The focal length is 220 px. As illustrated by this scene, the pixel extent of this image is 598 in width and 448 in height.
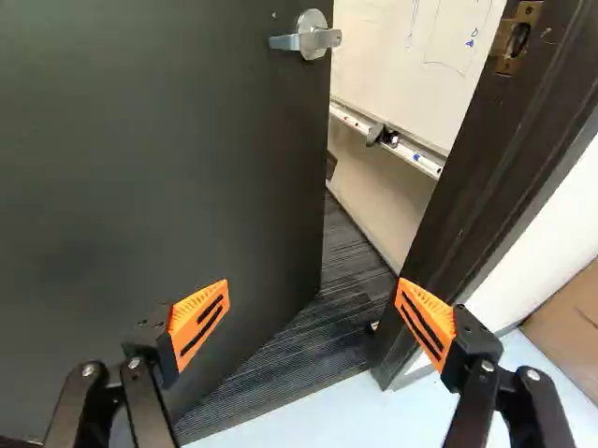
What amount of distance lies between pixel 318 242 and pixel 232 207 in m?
0.446

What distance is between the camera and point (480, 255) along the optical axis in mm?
327

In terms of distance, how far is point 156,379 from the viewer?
4.09 inches

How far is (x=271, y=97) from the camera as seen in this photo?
0.458 meters

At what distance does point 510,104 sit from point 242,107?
15.55 inches

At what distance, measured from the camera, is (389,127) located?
90.9 cm

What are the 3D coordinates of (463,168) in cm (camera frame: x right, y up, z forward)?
(24.0, 8.1, 31.9)

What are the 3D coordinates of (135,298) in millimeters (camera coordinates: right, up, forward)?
(-314, -144, 432)

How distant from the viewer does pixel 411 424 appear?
28.11 inches

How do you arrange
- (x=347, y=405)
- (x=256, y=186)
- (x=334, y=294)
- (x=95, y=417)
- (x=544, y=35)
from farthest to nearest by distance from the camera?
(x=334, y=294)
(x=347, y=405)
(x=256, y=186)
(x=544, y=35)
(x=95, y=417)

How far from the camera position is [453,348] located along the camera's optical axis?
0.108 m

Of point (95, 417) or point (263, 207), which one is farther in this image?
point (263, 207)

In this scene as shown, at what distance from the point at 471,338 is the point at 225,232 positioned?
0.488 m

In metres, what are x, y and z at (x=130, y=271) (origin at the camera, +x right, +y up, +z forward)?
(-0.300, -0.086, 0.404)

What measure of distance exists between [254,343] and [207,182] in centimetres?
69.2

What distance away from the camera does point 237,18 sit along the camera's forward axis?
1.159ft

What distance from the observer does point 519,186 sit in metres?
0.261

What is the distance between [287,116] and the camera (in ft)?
1.662

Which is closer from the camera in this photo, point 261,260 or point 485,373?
point 485,373

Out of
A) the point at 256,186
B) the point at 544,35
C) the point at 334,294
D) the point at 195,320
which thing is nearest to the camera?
the point at 195,320

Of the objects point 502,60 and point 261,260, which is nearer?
point 502,60

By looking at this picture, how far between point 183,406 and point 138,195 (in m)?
0.741

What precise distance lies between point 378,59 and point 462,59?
15.76 inches
